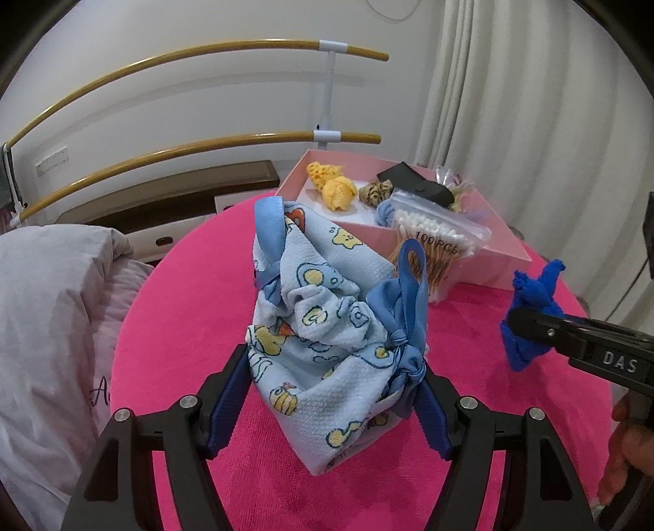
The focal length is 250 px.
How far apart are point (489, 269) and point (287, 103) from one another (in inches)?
54.38

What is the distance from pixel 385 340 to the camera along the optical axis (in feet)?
0.315

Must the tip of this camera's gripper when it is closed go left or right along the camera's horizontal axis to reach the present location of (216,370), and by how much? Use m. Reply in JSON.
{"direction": "left", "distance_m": 0.075}

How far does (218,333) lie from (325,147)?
1.165 m

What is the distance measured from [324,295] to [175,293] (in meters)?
0.170

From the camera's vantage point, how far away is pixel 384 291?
4.04 inches

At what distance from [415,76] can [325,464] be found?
1.856 metres

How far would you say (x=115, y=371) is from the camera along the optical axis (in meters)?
0.144

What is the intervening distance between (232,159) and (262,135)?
1.307ft

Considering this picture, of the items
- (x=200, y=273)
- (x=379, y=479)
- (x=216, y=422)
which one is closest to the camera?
(x=216, y=422)

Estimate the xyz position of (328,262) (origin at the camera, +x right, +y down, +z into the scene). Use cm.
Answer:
(0.1, -1.0, 11.0)

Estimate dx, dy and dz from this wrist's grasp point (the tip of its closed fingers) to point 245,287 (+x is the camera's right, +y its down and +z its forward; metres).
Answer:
(-0.070, -0.034, 0.084)

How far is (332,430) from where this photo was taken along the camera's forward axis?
79 mm

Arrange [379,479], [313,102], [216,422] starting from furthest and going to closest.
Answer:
[313,102], [379,479], [216,422]

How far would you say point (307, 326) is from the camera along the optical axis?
0.311ft

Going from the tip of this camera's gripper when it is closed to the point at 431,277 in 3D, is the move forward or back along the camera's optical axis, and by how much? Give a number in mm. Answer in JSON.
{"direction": "forward", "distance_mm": 67}

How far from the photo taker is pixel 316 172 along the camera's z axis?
1.071 feet

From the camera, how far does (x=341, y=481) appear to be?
0.111 m

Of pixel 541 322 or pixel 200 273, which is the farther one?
pixel 200 273

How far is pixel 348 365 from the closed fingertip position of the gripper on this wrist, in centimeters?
4.2

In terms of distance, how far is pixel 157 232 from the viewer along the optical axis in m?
1.017

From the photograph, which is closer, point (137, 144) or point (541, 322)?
point (541, 322)

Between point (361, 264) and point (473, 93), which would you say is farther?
point (473, 93)

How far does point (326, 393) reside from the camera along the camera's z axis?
84 millimetres

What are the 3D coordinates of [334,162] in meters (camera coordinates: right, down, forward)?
(0.013, -0.207, 0.389)

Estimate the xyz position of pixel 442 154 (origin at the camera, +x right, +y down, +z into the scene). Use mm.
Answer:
(668, -762, 1215)

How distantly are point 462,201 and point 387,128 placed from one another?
146.1cm
